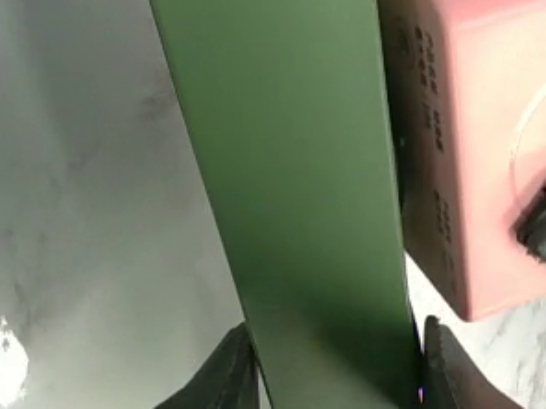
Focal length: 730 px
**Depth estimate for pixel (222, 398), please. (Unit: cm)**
That's 10.2 centimetres.

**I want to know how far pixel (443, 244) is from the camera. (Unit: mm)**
I'd say 117 millimetres.

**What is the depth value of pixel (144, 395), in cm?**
I'd say 17.8 centimetres.

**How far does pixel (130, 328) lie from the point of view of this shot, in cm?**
Close to 16.9 centimetres.

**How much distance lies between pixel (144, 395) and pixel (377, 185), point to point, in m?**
0.096 metres or so.

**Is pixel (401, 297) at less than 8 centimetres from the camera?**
No.

